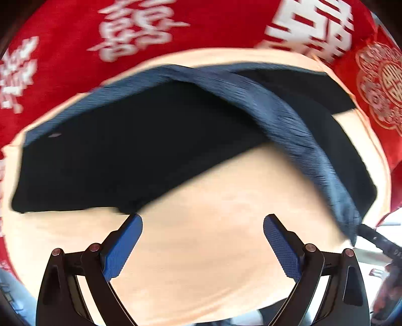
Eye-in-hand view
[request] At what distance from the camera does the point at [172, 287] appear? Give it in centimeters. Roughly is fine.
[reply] The camera is 16cm from the point at [172, 287].
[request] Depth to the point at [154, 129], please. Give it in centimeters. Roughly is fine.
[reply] About 20cm.
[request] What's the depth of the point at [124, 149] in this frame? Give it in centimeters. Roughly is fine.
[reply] Approximately 20cm.
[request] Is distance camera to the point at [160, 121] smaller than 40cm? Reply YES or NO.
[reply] YES
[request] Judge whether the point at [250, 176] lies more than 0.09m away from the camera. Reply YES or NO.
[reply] YES
